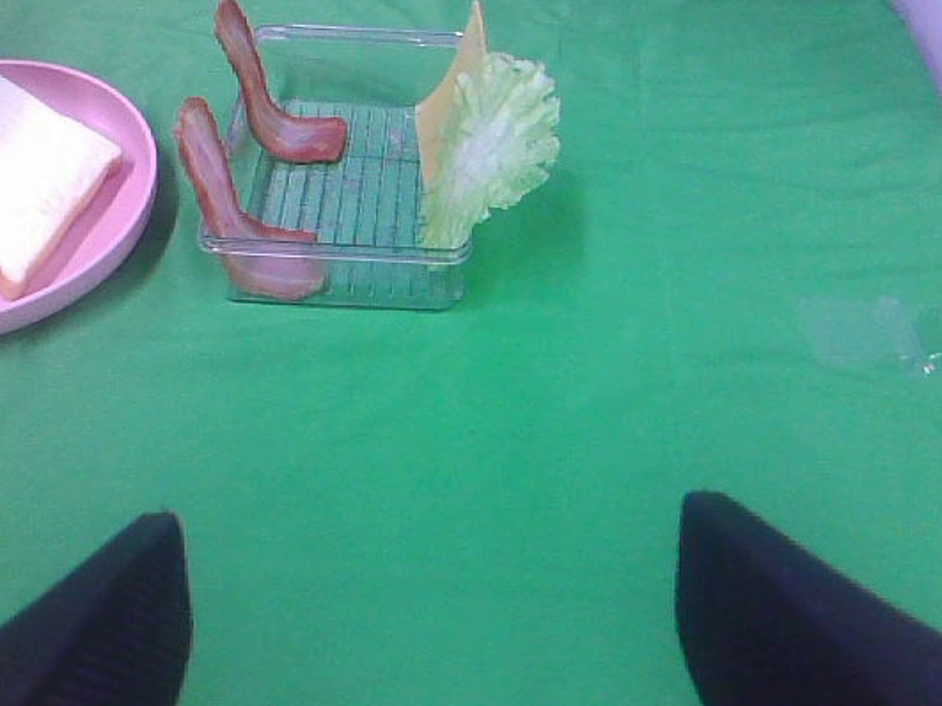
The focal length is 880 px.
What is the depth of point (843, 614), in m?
0.086
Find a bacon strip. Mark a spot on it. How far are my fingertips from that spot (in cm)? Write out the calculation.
Where the fingertips would meet: at (420, 562), depth: about 12.0 cm
Bacon strip: at (291, 139), depth: about 53.3 cm
Ahead = object depth - fingertip depth = 53.3 - 12.0 = 41.3 cm
Right of the fingertips: about -7.7 cm
Down from the fingertips: about -14.7 cm
Total distance = sqrt(ahead^2 + right^2 + down^2) = sqrt(41.3^2 + (-7.7)^2 + (-14.7)^2) = 44.5 cm
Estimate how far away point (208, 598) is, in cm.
36.0
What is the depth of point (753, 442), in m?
0.415
